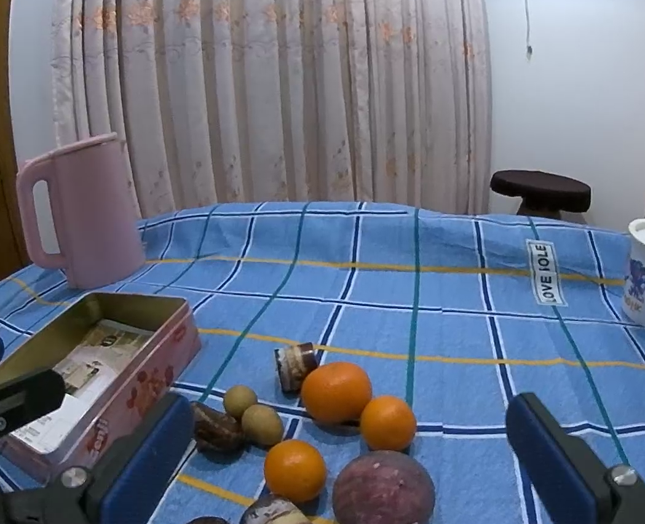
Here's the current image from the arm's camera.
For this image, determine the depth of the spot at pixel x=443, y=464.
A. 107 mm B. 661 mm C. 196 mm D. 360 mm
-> C. 196 mm
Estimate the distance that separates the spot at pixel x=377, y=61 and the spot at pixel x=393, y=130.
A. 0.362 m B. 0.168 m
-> A. 0.362 m
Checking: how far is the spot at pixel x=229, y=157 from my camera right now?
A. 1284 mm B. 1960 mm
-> A. 1284 mm
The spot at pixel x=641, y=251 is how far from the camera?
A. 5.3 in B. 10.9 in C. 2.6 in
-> B. 10.9 in
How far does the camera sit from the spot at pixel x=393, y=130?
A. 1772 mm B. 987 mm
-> A. 1772 mm
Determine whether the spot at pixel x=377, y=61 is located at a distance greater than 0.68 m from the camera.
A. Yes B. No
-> A. Yes
